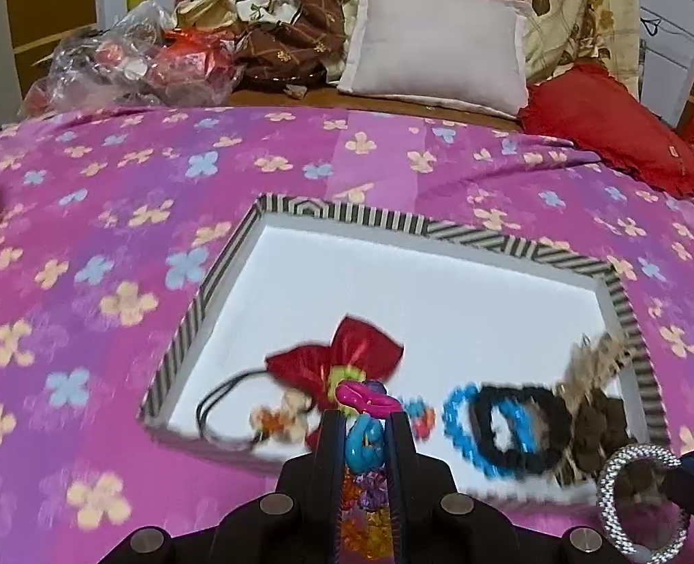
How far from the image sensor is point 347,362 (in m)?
0.251

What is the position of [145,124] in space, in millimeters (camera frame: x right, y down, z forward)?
(-317, -254, 578)

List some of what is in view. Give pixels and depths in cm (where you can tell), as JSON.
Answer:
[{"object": "bed", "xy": [95, 262], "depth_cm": 34.1}, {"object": "colourful bead bracelet", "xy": [366, 460]}, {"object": "striped tray", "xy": [538, 252], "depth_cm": 34.4}]

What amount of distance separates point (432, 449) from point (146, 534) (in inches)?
7.93

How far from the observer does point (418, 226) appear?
13.94 inches

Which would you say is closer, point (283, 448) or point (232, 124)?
point (283, 448)

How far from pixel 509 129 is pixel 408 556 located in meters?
0.848

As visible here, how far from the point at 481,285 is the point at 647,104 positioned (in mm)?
1191

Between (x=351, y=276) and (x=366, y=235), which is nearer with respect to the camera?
(x=351, y=276)

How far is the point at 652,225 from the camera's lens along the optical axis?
482 millimetres

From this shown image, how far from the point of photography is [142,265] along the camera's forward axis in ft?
1.118

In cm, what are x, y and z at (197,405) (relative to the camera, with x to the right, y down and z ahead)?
(-9.5, 7.6, 24.5)

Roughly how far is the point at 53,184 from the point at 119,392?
0.360 m

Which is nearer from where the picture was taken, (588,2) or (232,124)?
(232,124)

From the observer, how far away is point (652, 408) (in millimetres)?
229

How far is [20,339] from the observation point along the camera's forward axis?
262 millimetres

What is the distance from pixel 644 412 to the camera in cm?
23.5

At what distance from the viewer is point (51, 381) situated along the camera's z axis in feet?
0.808
